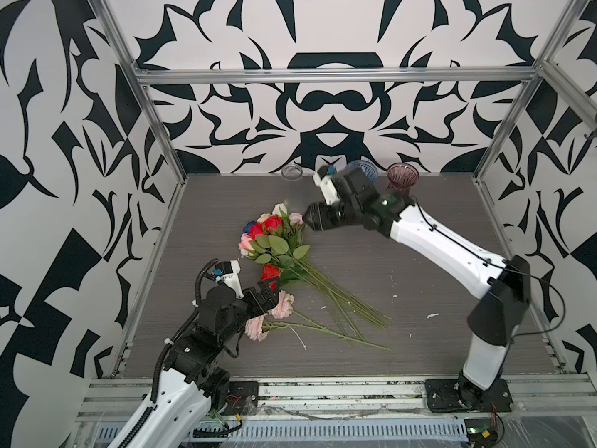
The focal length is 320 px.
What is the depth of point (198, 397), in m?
0.62
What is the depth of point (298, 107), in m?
1.06
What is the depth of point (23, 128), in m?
0.61
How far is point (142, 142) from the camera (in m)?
1.04
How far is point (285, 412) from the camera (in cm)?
73.6
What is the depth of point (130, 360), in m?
0.82
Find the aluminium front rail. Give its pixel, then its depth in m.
(101, 400), 0.770 m
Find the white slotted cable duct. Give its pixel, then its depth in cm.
(432, 428), 71.8 cm
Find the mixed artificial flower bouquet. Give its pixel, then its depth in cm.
(306, 298), 91.8 cm
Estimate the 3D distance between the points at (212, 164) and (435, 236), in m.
0.97
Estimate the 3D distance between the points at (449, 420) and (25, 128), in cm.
109.0
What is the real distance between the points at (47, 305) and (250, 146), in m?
0.76
